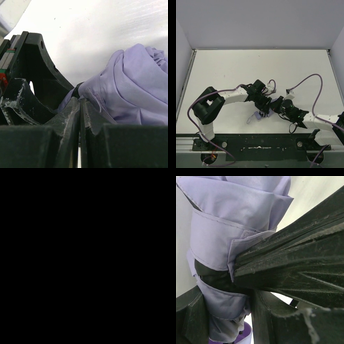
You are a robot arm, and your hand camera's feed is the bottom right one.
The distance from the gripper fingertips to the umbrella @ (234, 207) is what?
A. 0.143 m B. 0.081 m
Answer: B
